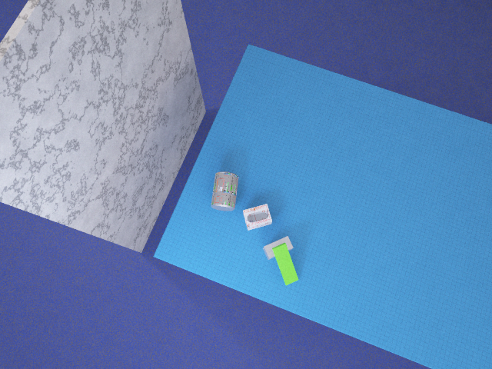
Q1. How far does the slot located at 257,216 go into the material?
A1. about 3.3 centimeters

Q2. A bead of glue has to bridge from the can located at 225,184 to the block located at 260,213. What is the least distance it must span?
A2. about 2.7 centimeters

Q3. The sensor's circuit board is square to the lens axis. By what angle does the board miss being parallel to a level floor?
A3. about 16°

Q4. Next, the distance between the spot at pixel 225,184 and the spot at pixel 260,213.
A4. about 14.3 centimeters

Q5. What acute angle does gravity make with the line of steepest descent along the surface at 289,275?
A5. about 55°

